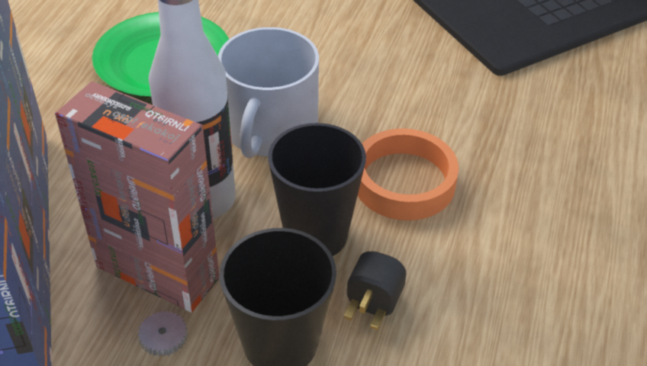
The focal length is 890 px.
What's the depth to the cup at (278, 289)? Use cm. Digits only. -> 68.9
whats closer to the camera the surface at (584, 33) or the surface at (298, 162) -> surface at (298, 162)
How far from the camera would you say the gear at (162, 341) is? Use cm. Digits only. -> 68.1
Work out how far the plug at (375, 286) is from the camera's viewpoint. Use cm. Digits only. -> 68.1
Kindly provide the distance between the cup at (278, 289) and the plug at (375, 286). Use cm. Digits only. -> 7.4
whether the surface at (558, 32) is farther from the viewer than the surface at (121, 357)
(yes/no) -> Yes
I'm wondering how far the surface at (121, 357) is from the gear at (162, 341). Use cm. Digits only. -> 3.3
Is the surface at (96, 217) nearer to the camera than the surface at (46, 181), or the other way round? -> surface at (96, 217)
